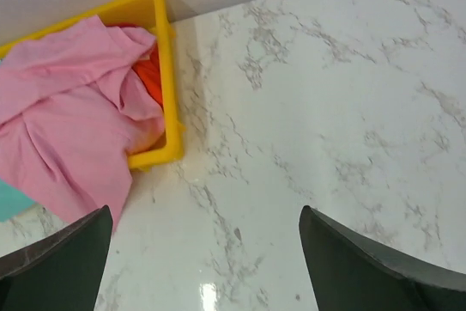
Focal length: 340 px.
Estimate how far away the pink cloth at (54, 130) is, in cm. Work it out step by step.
True size ≈ 22.8 cm
Edge pixels: (24, 192), (106, 28)
Apparent size = √((106 − 24)² + (192 − 28)²) = 183 px
Distance from the camera = focal length × true size / apparent size = 340 × 22.8 / 183 = 42.4 cm
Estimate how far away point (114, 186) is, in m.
0.411
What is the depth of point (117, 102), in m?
0.401
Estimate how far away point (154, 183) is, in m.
0.450
